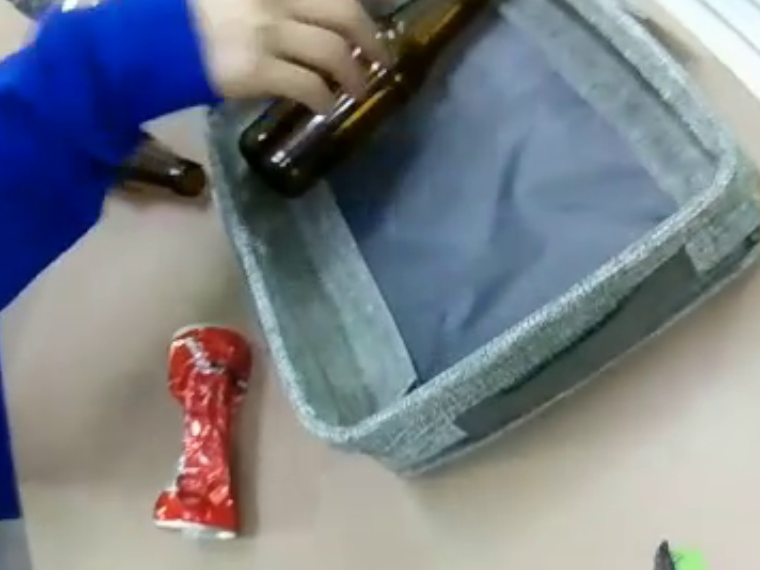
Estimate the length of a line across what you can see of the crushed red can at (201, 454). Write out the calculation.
Real span ≈ 12.4 cm
Edges: (195, 534), (213, 327)
Span in the image = √((213 - 195)² + (534 - 327)²) = 208 px
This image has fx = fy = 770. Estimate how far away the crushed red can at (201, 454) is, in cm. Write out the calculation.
Depth = focal length · real span / span in the image = 770 · 12.4 / 208 = 45.9 cm
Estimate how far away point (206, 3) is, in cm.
35.1
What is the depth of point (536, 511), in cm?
34.8
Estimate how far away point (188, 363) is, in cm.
46.3
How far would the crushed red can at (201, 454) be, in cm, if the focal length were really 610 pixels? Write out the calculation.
Depth = focal length · real span / span in the image = 610 · 12.4 / 208 = 36.4 cm
